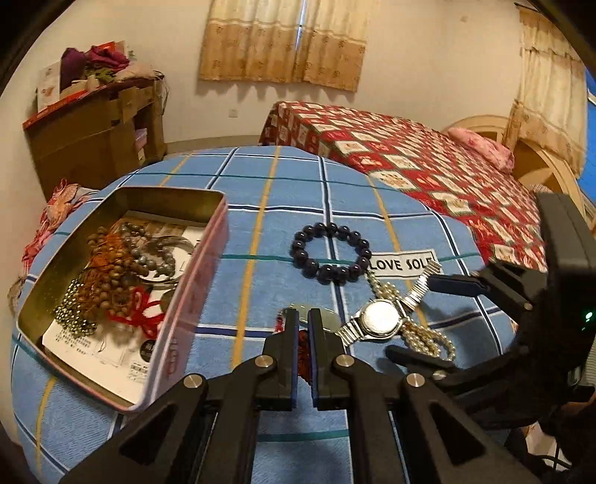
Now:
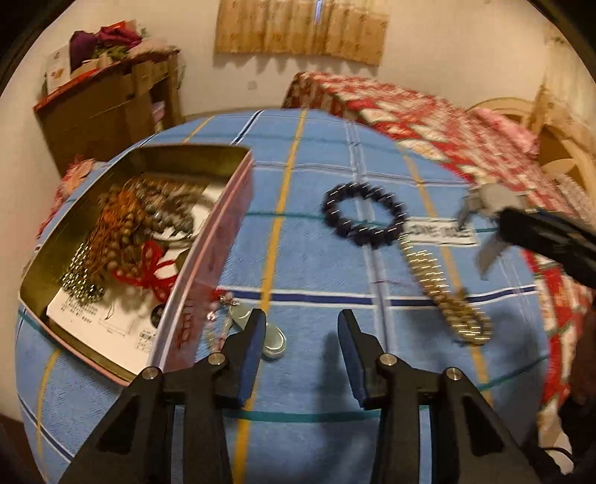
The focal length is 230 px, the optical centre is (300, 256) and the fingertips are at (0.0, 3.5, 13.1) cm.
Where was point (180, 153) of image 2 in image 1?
[160, 195]
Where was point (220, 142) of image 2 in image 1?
[197, 185]
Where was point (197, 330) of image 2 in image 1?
[182, 363]
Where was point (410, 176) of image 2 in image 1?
[377, 211]
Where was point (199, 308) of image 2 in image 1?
[183, 344]
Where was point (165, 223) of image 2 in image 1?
[149, 266]
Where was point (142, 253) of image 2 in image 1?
[131, 295]
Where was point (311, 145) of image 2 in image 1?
[283, 185]
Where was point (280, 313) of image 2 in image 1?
[254, 348]
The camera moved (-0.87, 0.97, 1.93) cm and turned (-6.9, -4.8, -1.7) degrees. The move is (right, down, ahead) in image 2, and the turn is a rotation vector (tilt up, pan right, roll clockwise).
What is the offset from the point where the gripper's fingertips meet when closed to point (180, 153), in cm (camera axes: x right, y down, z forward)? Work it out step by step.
Same point in image 1: (160, 195)
Lens distortion: too large to triangulate
Depth by eye ≈ 19.4 cm
Right of the camera ≈ -12.3 cm
Down from the camera ≈ -10.6 cm
From the fingertips = (right, down, depth) - fingertips = (-12.3, -10.6, 19.4) - (0.0, 3.5, 13.1) = (-12.3, -14.1, 6.3) cm
Between the fingers? no
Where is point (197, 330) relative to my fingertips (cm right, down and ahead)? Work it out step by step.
Same point in image 1: (182, 363)
Lens distortion: too large to triangulate
Depth by eye ≈ 12.1 cm
Right of the camera ≈ -6.1 cm
Down from the camera ≈ 4.3 cm
From the fingertips = (right, down, depth) - fingertips = (-6.1, 4.3, 12.1) - (0.0, 3.5, 13.1) = (-6.1, 0.8, -1.0) cm
Between the fingers? no
